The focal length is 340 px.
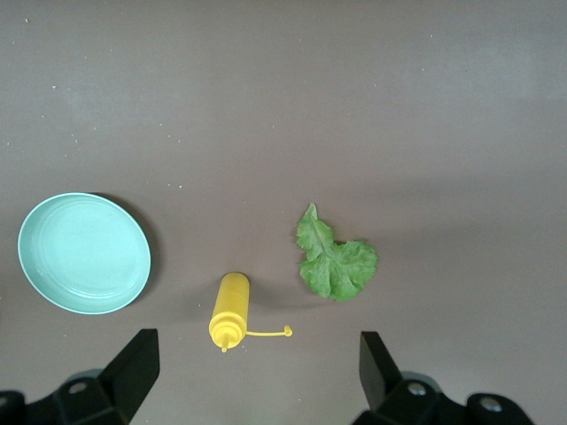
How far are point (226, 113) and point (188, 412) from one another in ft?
1.759

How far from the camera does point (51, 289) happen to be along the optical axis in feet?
1.786

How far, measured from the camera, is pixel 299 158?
522 millimetres

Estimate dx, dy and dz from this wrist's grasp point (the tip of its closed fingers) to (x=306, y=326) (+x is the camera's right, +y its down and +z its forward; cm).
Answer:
(4.7, 13.4, 42.8)

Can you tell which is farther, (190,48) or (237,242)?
(237,242)

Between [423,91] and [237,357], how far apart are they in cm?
53.0

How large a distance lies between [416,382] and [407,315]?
0.531 metres

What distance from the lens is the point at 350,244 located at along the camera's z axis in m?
0.544

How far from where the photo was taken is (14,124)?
1.632 ft

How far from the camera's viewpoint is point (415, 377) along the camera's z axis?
0.622 metres

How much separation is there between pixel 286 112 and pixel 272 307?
31.9 centimetres

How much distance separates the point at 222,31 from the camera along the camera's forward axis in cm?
47.6

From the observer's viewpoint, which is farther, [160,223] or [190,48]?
[160,223]

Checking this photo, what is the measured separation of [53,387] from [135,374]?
649 millimetres

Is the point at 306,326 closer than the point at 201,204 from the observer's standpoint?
No

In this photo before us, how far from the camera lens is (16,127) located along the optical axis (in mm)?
499

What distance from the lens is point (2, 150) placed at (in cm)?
50.6

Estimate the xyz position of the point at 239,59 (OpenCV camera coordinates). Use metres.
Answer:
(-0.066, -0.220, 0.486)

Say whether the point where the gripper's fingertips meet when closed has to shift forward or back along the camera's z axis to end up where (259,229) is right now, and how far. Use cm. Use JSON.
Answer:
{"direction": "forward", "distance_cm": 38.3}

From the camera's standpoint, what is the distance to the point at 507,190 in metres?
0.544

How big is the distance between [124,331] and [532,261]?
0.704 meters

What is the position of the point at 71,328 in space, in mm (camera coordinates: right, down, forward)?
(-366, 197, 580)

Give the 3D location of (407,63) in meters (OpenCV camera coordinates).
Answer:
(0.176, -0.219, 0.494)

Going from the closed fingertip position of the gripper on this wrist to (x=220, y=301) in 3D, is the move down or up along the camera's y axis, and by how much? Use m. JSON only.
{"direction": "down", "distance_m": 0.062}

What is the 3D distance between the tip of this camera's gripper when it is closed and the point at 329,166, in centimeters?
39.4
